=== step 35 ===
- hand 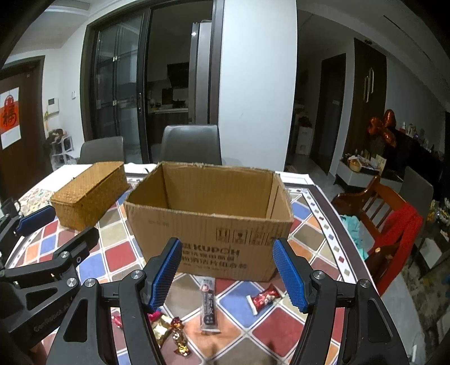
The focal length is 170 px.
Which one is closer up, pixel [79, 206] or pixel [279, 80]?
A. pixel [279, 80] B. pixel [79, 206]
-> B.
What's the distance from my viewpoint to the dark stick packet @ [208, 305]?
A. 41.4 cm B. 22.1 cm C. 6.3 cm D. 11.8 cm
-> B.
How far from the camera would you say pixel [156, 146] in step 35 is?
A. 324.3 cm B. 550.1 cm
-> A.
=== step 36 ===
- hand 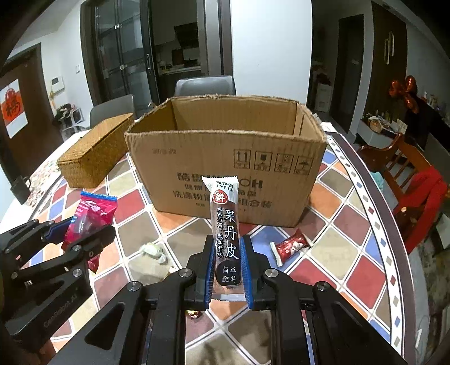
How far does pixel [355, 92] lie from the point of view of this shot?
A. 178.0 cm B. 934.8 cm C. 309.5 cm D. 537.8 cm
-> A.
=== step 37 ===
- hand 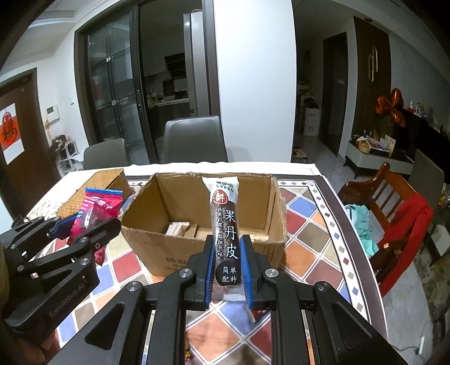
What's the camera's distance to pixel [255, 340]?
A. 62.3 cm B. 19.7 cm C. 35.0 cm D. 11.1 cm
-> B.
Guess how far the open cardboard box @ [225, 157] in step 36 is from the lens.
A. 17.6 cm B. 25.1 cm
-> A.
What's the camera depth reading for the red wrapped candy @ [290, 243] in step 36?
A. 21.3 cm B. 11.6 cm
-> A.
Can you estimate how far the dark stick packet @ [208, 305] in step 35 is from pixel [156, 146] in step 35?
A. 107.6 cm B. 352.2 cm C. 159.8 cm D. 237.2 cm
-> B.
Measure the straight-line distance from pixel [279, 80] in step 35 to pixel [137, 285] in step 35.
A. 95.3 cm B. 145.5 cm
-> B.
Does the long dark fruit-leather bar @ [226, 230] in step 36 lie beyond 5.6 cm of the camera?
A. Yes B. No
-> A.
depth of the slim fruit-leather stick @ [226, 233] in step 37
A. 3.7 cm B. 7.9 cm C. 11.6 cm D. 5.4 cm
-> C.
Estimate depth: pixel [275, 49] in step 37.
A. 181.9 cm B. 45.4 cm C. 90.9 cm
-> C.
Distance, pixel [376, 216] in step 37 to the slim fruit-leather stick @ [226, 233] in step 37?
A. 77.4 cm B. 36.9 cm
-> A.
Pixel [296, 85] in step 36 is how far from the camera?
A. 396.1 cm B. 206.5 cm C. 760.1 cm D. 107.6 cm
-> D.
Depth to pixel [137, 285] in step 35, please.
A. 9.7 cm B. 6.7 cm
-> B.
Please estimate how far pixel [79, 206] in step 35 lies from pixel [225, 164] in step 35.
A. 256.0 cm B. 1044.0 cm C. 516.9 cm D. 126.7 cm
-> D.
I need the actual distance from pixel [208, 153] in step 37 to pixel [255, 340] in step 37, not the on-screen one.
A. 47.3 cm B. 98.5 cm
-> B.
